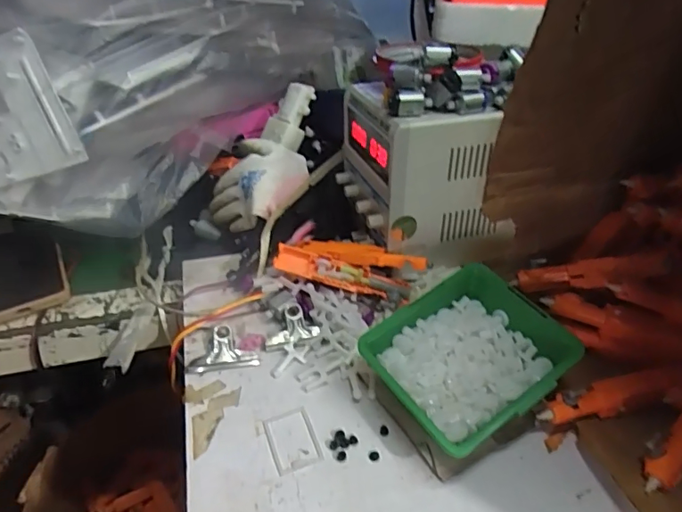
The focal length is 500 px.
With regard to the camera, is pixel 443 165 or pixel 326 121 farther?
pixel 326 121

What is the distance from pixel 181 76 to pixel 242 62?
7.2 cm

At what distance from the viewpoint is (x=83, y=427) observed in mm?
758

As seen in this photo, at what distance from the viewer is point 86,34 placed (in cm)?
45.4

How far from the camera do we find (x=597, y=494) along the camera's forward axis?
330mm

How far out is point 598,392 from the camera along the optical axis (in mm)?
360

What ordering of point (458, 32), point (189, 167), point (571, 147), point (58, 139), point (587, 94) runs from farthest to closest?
point (189, 167) → point (458, 32) → point (58, 139) → point (571, 147) → point (587, 94)

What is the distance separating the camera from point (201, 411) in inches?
14.72

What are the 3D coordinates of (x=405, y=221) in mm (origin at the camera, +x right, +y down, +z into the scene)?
(55, -30, 433)

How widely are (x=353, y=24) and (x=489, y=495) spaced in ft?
1.968

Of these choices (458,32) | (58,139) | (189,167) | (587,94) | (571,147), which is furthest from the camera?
(189,167)

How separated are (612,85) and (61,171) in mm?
470

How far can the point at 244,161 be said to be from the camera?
1.703 ft

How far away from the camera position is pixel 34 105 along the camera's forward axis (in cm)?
45.5

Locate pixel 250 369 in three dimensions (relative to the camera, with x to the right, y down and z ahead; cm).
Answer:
(-7.2, 9.1, 40.2)

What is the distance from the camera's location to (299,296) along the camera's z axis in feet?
1.437

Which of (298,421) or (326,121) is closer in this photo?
(298,421)

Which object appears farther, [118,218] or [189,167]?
[189,167]

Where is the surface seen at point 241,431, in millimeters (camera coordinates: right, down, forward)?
(-72, 126, 363)

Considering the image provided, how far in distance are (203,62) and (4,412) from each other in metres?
0.720

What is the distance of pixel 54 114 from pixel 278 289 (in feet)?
0.854

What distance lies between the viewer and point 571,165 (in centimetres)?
39.6

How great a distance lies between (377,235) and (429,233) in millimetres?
46
